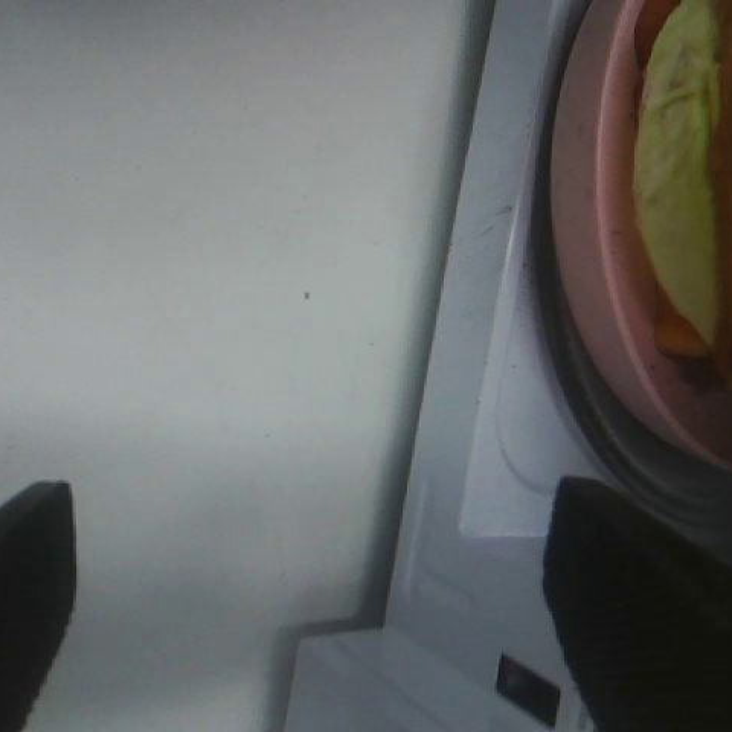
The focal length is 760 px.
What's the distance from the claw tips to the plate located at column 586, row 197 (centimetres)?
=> 14.3 centimetres
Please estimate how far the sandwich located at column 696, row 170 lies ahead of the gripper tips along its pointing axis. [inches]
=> 6.0 inches
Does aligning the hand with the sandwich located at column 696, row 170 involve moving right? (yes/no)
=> Yes
